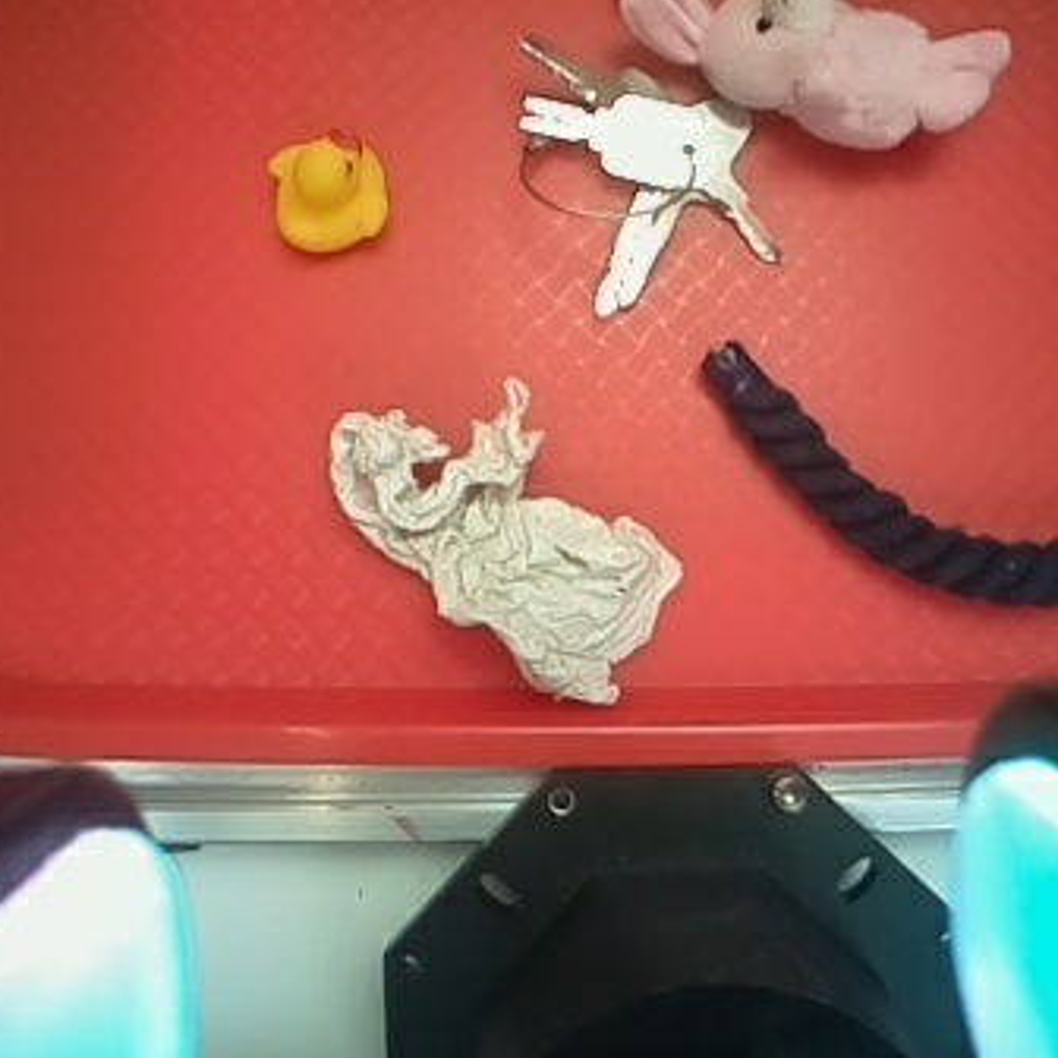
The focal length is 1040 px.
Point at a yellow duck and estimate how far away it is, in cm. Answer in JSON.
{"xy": [329, 193], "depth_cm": 28.2}
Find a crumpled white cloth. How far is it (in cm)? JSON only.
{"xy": [508, 546], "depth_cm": 27.1}
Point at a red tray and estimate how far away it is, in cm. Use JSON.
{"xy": [36, 593], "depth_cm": 28.2}
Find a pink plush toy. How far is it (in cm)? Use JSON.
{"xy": [836, 55], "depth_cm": 27.4}
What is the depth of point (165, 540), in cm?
28.5
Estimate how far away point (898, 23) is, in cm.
27.9
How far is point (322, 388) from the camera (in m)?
0.292
